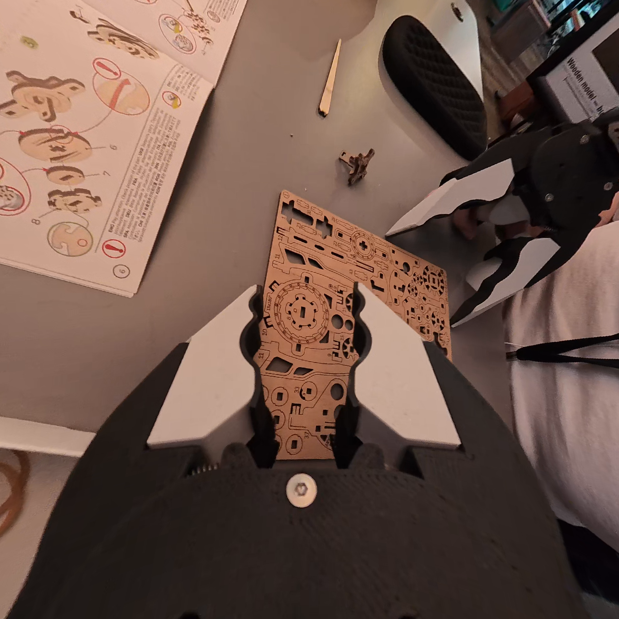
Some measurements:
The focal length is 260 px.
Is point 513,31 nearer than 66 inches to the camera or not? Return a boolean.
false
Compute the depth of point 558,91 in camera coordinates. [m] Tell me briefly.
The range from the camera to point 558,91 is 0.566 meters.
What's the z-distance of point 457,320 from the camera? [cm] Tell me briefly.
Looking through the camera, point 457,320 is about 23.7 centimeters away.
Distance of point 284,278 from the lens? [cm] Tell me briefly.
The camera is separated from point 284,278 by 16.5 centimeters.
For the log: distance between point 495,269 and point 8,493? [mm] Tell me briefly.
Measured in 3D, the distance from point 495,269 to point 8,493 is 332 millimeters.
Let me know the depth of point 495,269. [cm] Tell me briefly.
Point 495,269 lies at roughly 24.1 centimeters from the camera.
